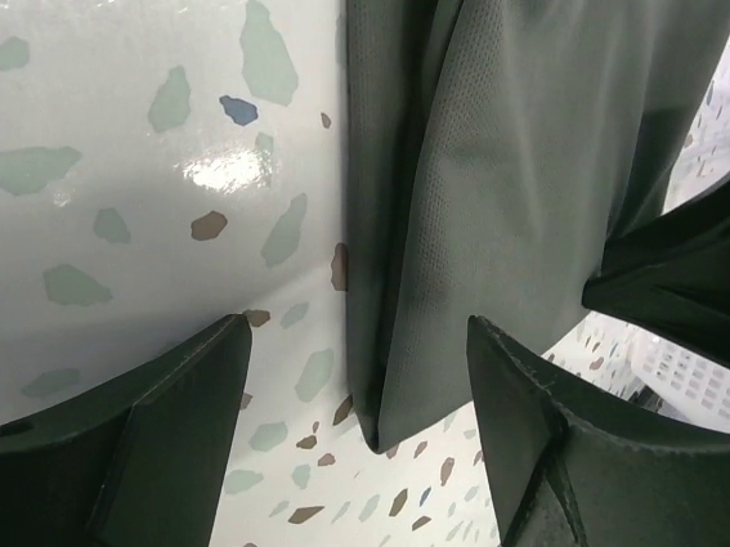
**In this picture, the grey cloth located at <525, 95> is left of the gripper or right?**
right

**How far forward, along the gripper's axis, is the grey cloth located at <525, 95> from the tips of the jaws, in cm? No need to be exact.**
8

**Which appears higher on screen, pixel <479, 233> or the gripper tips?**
pixel <479, 233>

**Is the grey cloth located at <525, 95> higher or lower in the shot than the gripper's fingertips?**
higher

